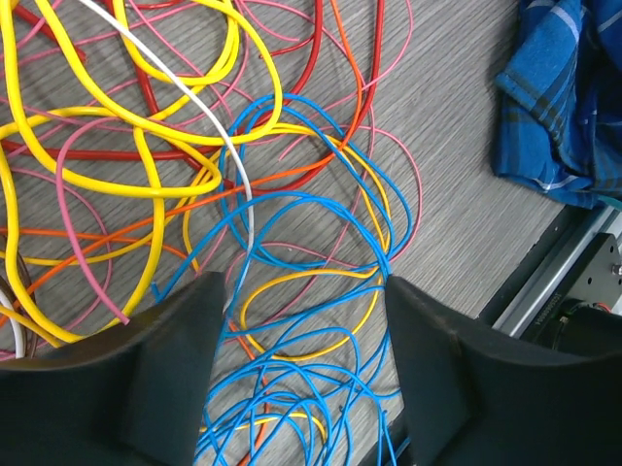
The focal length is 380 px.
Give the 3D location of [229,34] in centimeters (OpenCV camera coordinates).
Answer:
(-3.1, -7.7, 14.5)

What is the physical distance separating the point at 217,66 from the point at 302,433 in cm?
17.8

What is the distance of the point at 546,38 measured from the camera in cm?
21.5

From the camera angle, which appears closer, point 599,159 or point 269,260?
point 269,260

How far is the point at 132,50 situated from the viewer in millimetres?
124

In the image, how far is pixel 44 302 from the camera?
0.133 m

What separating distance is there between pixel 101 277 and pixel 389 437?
189 millimetres

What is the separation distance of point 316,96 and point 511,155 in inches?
5.27

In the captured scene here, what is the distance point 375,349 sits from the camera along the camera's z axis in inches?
8.56

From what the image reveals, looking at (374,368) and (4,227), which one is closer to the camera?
(4,227)

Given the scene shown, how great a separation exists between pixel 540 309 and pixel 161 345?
305 millimetres

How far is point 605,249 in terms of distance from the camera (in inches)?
12.64

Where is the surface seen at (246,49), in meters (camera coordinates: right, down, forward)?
(-0.027, -0.076, 0.155)

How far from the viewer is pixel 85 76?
101mm

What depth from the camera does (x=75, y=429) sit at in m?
0.058

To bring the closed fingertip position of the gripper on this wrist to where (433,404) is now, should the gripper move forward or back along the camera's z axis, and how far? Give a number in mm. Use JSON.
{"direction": "back", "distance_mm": 59}

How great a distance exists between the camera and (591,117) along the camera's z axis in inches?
10.09

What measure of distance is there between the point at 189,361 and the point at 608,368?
0.308 feet

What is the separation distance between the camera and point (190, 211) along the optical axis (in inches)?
6.03

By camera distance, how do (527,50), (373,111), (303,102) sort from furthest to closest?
(527,50)
(373,111)
(303,102)

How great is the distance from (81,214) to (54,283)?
0.086 ft

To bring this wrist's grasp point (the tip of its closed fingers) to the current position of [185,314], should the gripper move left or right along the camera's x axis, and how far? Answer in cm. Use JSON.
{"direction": "left", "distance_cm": 3.0}

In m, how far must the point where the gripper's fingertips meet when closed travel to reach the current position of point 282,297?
0.035

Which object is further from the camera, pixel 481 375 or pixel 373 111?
pixel 373 111

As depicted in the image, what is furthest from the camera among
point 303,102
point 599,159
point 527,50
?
point 599,159

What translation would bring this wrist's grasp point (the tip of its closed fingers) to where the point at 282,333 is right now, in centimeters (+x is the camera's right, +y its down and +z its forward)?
(-1.1, 2.9, 3.5)

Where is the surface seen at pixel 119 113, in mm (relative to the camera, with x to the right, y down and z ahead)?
(-55, -35, 108)
